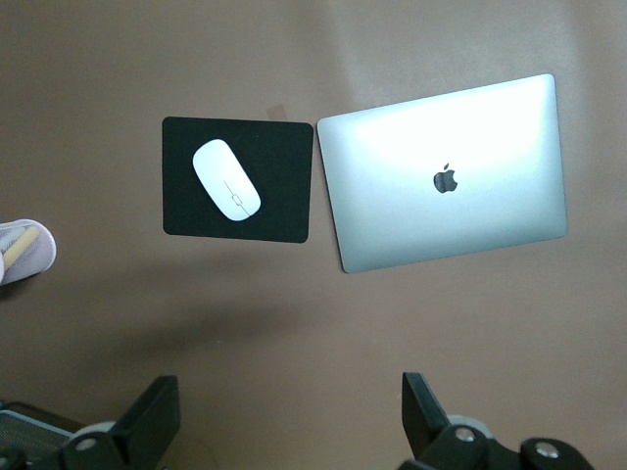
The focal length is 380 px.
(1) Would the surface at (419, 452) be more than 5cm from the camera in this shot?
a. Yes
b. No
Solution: a
